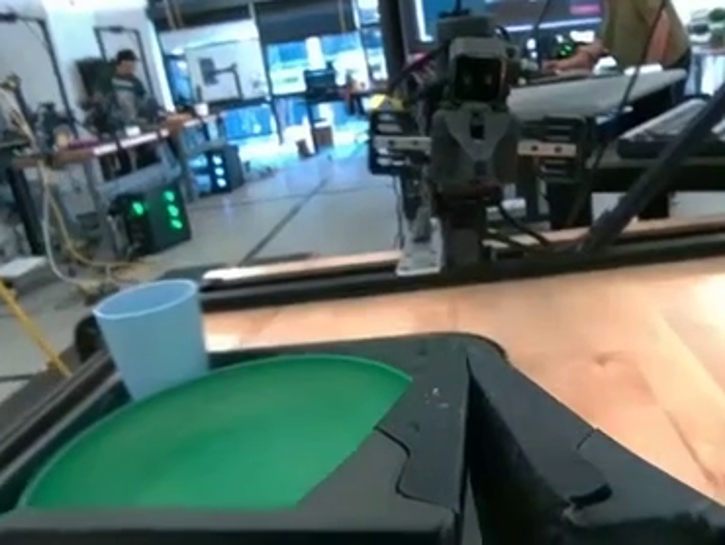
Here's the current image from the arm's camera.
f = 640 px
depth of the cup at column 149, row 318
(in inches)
About 18.8 in.

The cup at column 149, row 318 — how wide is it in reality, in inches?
About 2.8 in.

